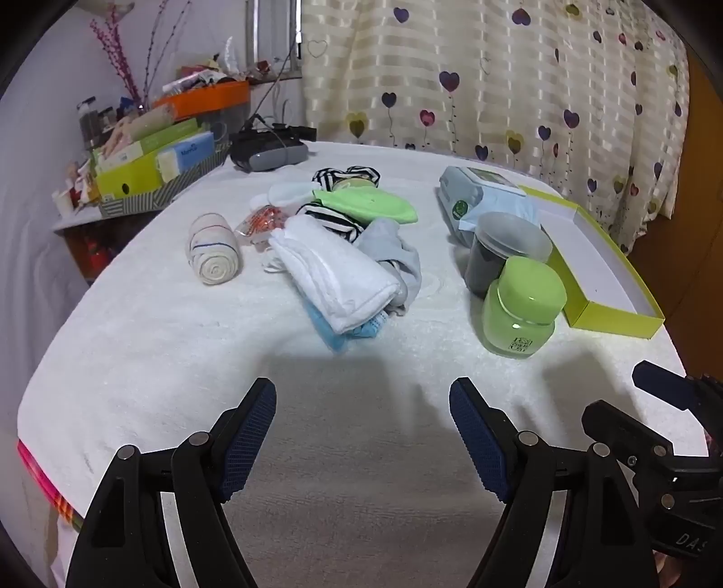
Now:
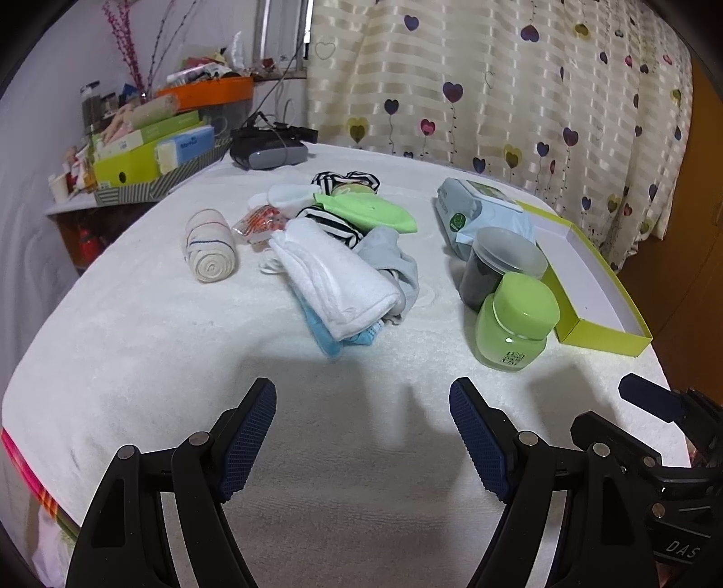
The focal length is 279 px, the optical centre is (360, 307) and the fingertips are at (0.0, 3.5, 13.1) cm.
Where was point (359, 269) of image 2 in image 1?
[358, 262]
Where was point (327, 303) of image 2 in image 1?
[326, 297]
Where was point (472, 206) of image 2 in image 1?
[474, 192]
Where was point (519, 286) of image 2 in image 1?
[523, 270]
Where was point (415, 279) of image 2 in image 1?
[417, 269]
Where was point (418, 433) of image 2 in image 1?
[426, 425]
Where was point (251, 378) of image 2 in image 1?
[253, 377]
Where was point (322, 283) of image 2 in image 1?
[321, 278]
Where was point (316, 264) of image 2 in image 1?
[315, 259]
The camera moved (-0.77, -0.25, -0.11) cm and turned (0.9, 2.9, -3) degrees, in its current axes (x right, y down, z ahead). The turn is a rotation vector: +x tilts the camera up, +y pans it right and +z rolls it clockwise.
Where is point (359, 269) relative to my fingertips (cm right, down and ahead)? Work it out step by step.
Same point in image 1: (358, 262)
Lens distortion: small
Without the rotation = (358, 262) rotated by (-0.9, -2.9, 3) degrees = (346, 266)
Parallax in x = 346 - 359 = -13 px
Pixels from centre = 346 - 360 = -14 px
Depth = (focal length * move right - pixels from centre * move ahead) / parallax = (279 * (-0.77) - (-14) * (-0.11)) / (-13) = (-214.83 - 1.54) / (-13) = -216.37 / (-13) = 16.6 cm
Right of the camera = (x - centre x) * depth / focal length = (359 - 360) * 16.6 / 279 = -0.1 cm
Down from the camera = (y - centre y) * depth / focal length = (269 - 307) * 16.6 / 279 = -2.3 cm
Offset = (right, down, depth) - fingertips = (-0.1, -2.3, 16.6) - (0.0, 3.5, 13.1) = (-0.1, -5.8, 3.5) cm
Would closing now pinch that exact spot? no
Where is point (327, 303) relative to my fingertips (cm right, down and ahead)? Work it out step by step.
Same point in image 1: (326, 297)
Lens distortion: small
Without the rotation = (326, 297) rotated by (-0.9, -2.9, 3) degrees = (312, 299)
Parallax in x = 312 - 327 = -15 px
Pixels from centre = 312 - 360 = -48 px
Depth = (focal length * move right - pixels from centre * move ahead) / parallax = (279 * (-0.77) - (-48) * (-0.11)) / (-15) = (-214.83 - 5.28) / (-15) = -220.11 / (-15) = 14.7 cm
Right of the camera = (x - centre x) * depth / focal length = (327 - 360) * 14.7 / 279 = -1.7 cm
Down from the camera = (y - centre y) * depth / focal length = (303 - 307) * 14.7 / 279 = -0.2 cm
Offset = (right, down, depth) - fingertips = (-1.7, -0.2, 14.7) - (0.0, 3.5, 13.1) = (-1.7, -3.7, 1.6) cm
Would closing now pinch that exact spot? no
